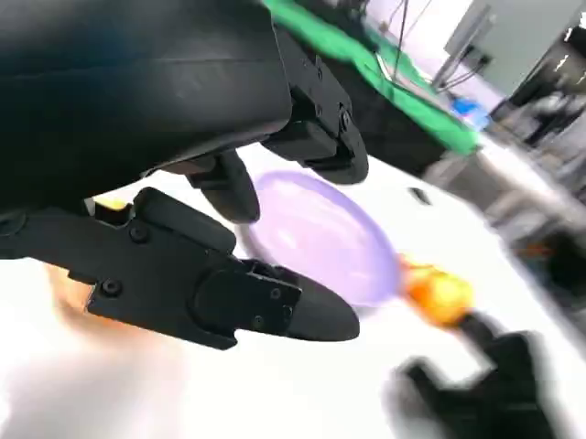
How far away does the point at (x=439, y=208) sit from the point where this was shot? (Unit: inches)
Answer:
It's about 29.9 in away.
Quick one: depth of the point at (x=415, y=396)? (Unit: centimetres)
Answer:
Roughly 31.2 cm.
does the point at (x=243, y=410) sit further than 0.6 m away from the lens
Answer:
No.
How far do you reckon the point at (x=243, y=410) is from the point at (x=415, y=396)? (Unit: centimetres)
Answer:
It comes to 15.9 cm.
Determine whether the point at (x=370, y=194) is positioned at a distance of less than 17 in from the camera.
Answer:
No.
